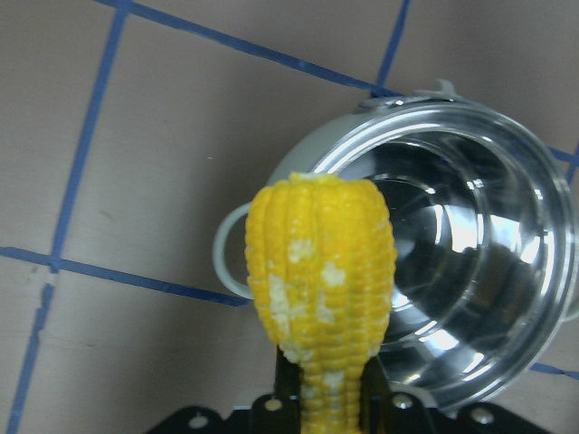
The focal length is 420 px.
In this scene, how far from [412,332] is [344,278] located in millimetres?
300

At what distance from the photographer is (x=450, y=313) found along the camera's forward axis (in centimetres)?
39.1

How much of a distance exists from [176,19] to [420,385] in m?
0.373

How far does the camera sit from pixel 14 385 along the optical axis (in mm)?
394

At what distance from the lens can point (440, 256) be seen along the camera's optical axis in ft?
1.335

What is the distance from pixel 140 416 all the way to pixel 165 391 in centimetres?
3.5

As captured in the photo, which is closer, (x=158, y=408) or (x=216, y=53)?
(x=216, y=53)

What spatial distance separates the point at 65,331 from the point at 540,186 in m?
0.427

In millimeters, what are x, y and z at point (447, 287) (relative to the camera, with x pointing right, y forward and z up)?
(149, 403, -66)

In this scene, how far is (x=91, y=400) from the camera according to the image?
0.408 metres

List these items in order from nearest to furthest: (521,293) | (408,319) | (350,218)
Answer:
(350,218), (521,293), (408,319)

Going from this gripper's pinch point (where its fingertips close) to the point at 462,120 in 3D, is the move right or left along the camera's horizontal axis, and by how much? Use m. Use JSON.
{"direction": "right", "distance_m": 0.108}

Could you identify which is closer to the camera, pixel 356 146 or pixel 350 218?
pixel 350 218

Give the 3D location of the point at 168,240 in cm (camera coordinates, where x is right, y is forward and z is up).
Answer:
(-11.6, 39.6, -2.1)

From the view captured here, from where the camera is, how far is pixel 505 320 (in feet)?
1.143

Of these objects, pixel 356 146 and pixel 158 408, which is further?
pixel 158 408

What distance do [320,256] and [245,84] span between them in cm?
29.9

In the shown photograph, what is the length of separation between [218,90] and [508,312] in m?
0.317

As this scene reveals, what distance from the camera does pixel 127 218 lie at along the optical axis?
0.387 m

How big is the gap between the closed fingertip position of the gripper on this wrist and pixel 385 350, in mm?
243

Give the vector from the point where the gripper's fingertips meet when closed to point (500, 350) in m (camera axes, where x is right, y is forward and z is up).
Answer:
(0.155, 0.176, -0.048)

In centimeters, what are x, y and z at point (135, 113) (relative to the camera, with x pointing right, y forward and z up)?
(-14.0, 37.4, 9.4)

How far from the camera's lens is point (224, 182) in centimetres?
39.6

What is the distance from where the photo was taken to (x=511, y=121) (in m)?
0.294

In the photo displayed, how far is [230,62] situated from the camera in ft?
1.246

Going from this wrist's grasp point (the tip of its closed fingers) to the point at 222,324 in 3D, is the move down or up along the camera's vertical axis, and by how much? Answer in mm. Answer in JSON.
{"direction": "down", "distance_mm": 47}

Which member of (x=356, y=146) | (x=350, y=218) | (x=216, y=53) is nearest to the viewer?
(x=350, y=218)
